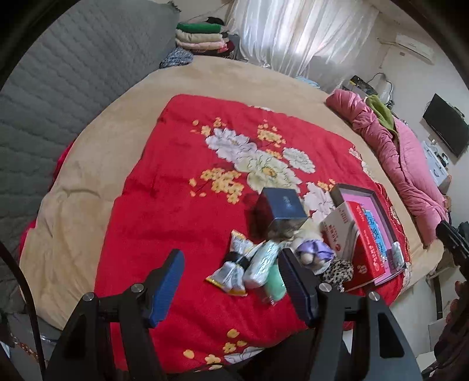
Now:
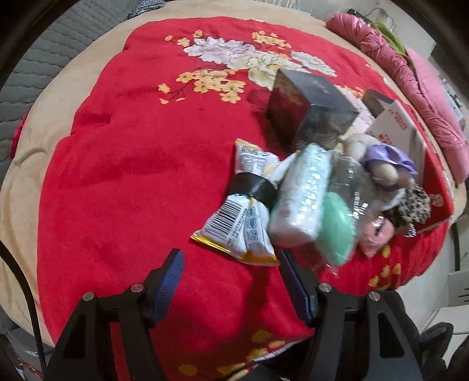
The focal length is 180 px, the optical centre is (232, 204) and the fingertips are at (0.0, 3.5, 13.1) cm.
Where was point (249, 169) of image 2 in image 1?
[237, 250]
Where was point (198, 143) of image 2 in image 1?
[212, 230]
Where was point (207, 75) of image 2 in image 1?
[220, 177]
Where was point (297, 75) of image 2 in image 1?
[274, 192]
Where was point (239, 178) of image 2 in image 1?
[231, 254]
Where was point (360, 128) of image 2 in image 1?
[317, 219]
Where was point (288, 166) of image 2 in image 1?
[256, 250]
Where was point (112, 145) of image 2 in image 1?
[159, 217]
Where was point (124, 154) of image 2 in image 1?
[168, 226]
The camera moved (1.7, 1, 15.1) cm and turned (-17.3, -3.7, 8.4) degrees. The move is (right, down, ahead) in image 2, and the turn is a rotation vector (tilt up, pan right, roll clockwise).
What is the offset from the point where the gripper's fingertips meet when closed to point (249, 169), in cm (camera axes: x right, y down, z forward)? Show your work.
Same point in image 1: (237, 250)
Lens distortion: small
Corrected for the turn = (237, 250) rotated by (17.3, 3.7, -8.4) degrees = (251, 193)
Disparity in y = 193 - 169 = 24 px
Pixels from centre = 193 - 204 = -11 px
Depth = (focal length * move down - pixels from centre * move ahead) / disparity = (180 * 1 - (-11) * 15.1) / 24 = (180 - (-166.1)) / 24 = 346.1 / 24 = 14.4 cm
Right of the camera = (x - centre x) * depth / focal length = (249 - 232) * 14.4 / 180 = 1.4 cm
Down from the camera = (y - centre y) * depth / focal length = (169 - 204) * 14.4 / 180 = -2.8 cm
From the fingertips = (right, down, depth) - fingertips = (1.4, -2.8, 14.4) - (0.0, 3.5, 13.1) = (1.4, -6.3, 1.3) cm
Would the fingertips close on that exact spot? no
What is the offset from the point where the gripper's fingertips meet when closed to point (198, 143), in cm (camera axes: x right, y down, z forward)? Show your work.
Same point in image 1: (212, 230)
Lens distortion: too large to triangulate
Depth by eye ~ 16.4 cm
Right of the camera ~ -3.3 cm
Down from the camera ~ -5.9 cm
From the fingertips = (right, down, depth) - fingertips = (-3.3, -5.9, 16.4) - (0.0, 3.5, 13.1) = (-3.3, -9.4, 3.3) cm
Would the fingertips close on that exact spot? no
